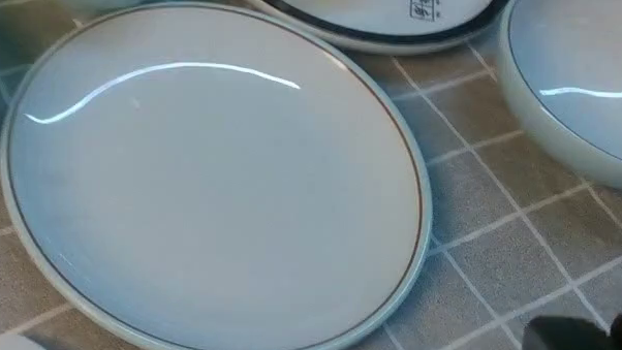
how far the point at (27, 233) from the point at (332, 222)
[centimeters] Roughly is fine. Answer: 13 centimeters.
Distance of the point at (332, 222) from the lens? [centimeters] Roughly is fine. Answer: 40 centimeters.
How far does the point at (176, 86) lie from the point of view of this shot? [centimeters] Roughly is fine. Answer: 42 centimeters.
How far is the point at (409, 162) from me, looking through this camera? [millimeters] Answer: 423 millimeters.
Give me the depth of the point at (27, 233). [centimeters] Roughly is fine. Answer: 34 centimeters.
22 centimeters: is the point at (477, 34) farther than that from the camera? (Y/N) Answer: Y.
